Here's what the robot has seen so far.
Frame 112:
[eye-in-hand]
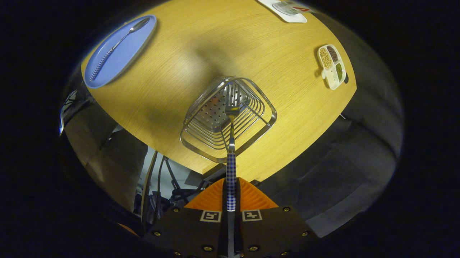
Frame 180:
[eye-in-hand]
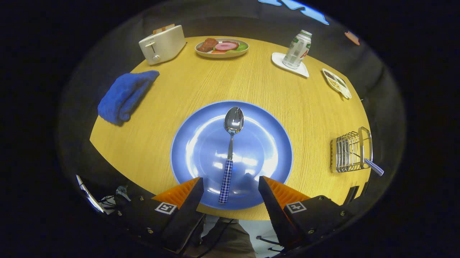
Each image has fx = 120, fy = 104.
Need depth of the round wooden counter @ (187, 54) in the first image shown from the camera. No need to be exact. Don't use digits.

One hundred forty-one millimetres.

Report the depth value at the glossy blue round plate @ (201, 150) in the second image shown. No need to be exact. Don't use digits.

One hundred ninety-three millimetres.

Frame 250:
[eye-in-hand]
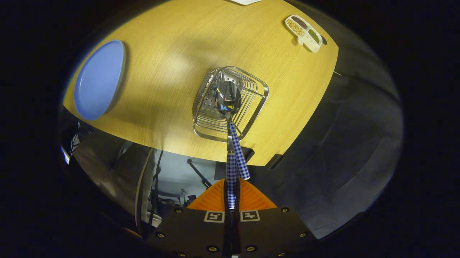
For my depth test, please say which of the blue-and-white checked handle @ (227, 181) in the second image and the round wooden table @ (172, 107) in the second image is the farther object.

The round wooden table.

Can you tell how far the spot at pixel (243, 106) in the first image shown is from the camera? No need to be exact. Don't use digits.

Two hundred twenty-one millimetres.

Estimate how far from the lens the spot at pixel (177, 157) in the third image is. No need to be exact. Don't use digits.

One thousand one hundred ten millimetres.

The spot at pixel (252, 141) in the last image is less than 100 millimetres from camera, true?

No.

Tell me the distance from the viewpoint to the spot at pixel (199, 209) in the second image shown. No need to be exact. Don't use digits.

One hundred fifty-five millimetres.

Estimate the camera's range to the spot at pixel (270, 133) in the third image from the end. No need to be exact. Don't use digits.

Two hundred eighty-four millimetres.

